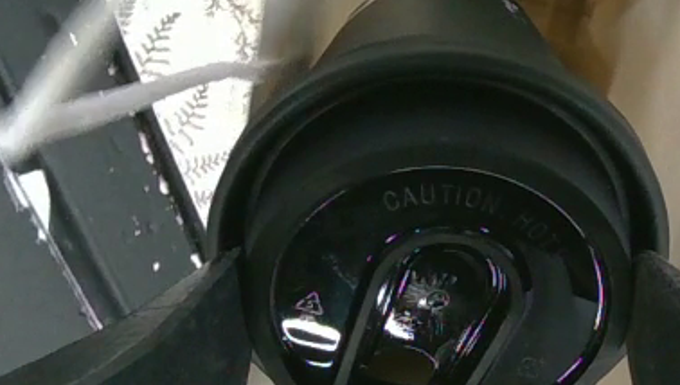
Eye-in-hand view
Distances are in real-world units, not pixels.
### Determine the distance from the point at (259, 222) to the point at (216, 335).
That's roughly 0.02 meters.

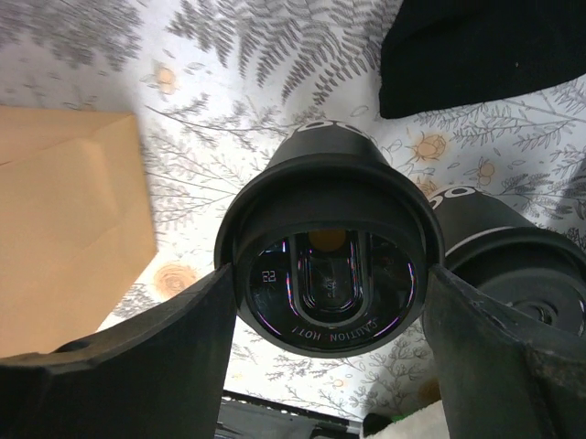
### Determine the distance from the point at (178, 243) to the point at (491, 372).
That's roughly 0.27 meters.

